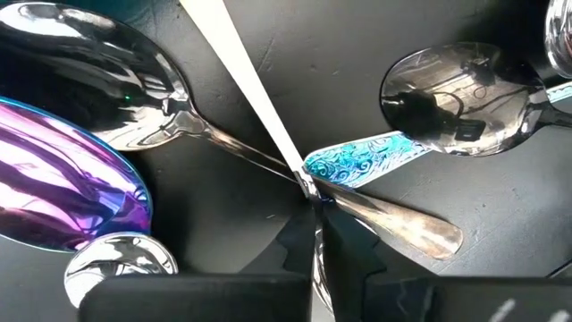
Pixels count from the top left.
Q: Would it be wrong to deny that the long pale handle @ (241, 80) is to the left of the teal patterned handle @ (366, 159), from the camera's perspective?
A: yes
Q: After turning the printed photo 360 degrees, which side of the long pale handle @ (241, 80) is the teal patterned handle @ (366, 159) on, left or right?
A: right
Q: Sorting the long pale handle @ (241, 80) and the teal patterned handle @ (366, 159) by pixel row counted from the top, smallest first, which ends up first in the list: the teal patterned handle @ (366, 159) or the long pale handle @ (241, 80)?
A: the long pale handle
